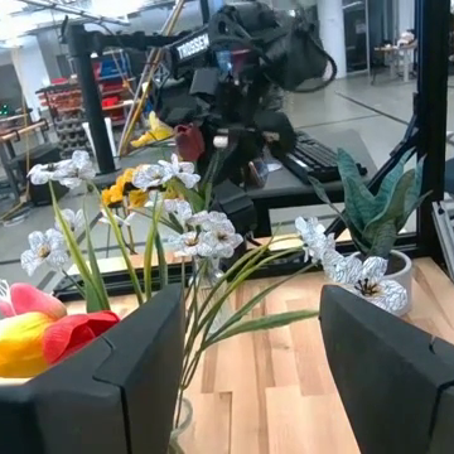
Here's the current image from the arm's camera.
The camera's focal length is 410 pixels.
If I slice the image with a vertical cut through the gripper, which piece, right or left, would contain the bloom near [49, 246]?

left

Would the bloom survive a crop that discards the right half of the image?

yes

